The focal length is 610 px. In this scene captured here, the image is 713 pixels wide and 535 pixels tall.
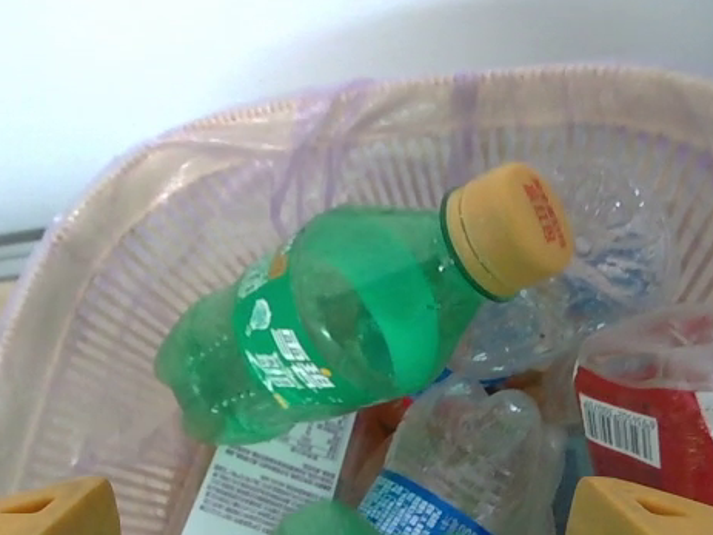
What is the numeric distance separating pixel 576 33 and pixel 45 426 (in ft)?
1.472

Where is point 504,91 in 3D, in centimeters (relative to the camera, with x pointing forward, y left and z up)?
(19.3, -4.6, 5.5)

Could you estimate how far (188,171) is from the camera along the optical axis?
0.223 metres

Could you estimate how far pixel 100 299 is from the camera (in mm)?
218

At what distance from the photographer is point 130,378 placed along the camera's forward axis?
232mm

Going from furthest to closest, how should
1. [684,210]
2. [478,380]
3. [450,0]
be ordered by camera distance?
1. [450,0]
2. [478,380]
3. [684,210]

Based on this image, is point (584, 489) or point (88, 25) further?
point (88, 25)

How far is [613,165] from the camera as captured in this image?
20.1 centimetres

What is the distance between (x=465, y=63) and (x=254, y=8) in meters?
0.172

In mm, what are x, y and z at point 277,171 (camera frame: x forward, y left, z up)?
(229, 30, 36)

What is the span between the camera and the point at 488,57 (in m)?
0.492

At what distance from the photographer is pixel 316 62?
1.631 ft

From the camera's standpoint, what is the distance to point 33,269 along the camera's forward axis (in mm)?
197

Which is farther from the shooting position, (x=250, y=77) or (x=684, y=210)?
(x=250, y=77)

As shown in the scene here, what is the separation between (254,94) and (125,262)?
1.112 ft

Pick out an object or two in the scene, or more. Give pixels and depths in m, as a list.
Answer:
- bin [50,384]: 0.197 m
- yellow cap [508,230]: 0.139 m
- blue label [416,511]: 0.187 m

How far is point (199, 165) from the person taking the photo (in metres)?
0.222
